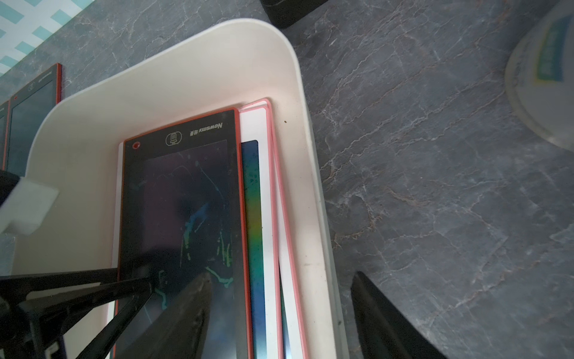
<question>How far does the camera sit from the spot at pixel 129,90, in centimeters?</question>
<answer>16.7 centimeters.</answer>
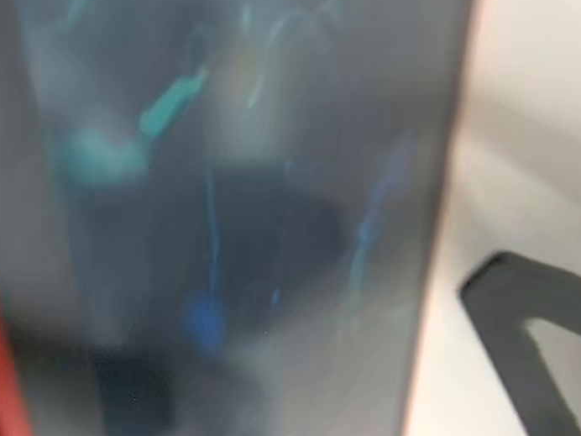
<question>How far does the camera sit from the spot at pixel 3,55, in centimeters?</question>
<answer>5.6 centimeters.</answer>
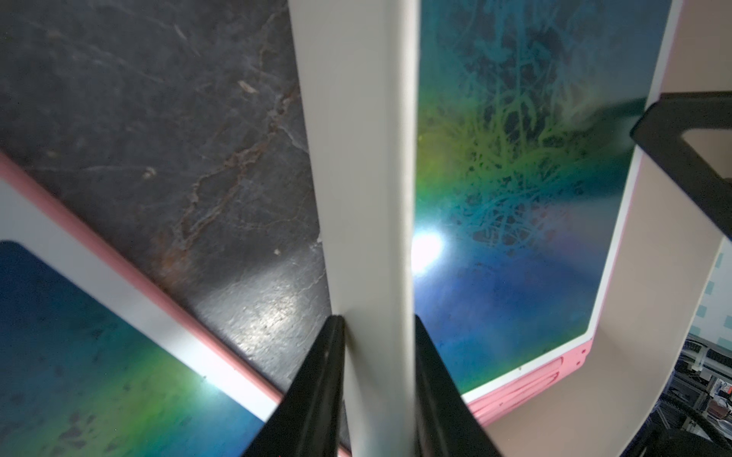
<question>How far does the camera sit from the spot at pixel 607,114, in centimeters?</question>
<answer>13.0 centimeters.</answer>
